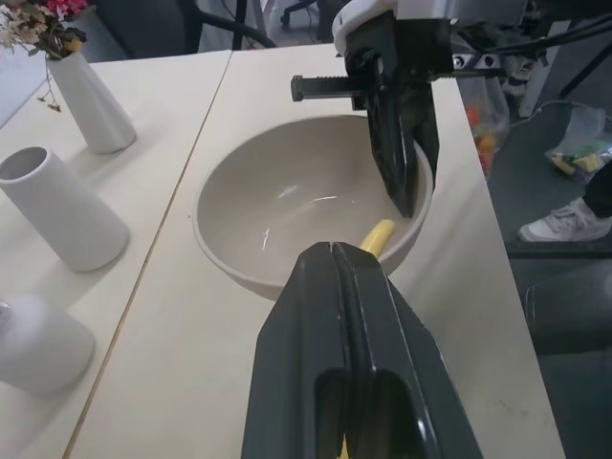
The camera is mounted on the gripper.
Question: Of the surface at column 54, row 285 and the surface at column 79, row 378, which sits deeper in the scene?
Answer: the surface at column 54, row 285

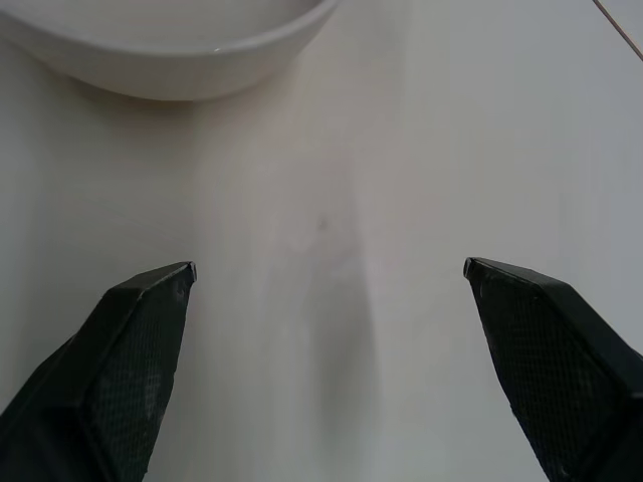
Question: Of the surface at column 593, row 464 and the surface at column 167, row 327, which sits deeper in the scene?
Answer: the surface at column 167, row 327

